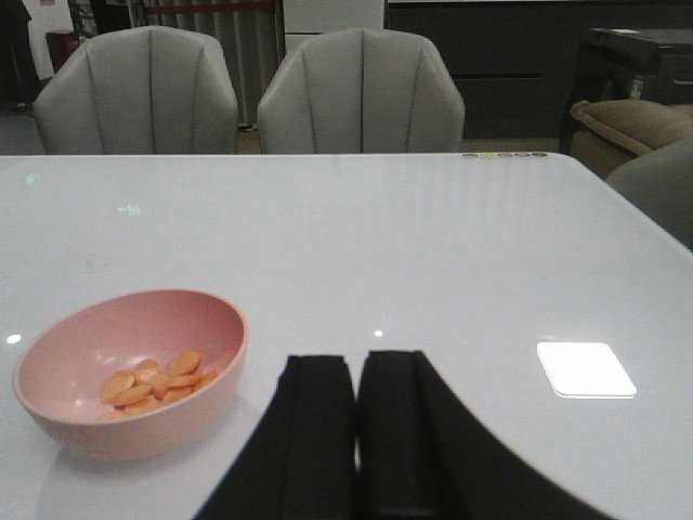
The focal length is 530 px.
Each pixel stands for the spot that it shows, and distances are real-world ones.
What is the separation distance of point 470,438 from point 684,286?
499mm

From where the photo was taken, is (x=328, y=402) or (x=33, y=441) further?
(x=33, y=441)

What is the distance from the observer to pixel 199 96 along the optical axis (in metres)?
1.240

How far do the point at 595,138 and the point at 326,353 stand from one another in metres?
1.238

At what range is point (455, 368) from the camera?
38.7 cm

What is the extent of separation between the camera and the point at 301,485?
7.1 cm

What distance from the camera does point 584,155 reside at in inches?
55.77

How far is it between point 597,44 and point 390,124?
0.955 meters

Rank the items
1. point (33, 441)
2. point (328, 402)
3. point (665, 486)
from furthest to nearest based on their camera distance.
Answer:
point (33, 441)
point (665, 486)
point (328, 402)

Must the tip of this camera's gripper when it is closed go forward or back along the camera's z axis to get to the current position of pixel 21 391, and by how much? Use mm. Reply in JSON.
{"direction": "forward", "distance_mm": 167}

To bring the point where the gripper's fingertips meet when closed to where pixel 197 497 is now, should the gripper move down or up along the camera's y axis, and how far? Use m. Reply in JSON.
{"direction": "down", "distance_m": 0.104}

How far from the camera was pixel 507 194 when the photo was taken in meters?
0.703

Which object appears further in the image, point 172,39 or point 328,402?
point 172,39

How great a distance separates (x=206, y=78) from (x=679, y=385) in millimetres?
1123

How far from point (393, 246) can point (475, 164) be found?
0.318m

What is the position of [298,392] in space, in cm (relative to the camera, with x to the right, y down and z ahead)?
(-0.8, 2.6, 9.5)

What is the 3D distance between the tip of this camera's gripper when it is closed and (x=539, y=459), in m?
0.244

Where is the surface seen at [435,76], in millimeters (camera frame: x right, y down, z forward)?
(199, -367, 1150)

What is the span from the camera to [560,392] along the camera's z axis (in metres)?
0.365

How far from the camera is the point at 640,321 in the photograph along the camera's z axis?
43.9 centimetres

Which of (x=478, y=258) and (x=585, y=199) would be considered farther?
(x=585, y=199)

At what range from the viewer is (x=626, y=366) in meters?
0.388

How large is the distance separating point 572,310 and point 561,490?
0.419 metres

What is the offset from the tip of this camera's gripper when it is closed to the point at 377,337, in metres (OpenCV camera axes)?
(0.024, 0.040, 0.306)

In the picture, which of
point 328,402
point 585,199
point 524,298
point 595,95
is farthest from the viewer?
point 595,95

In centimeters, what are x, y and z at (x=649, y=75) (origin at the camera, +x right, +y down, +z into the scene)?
(81.4, -45.7, 143.1)

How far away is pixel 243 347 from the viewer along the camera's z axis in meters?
0.308
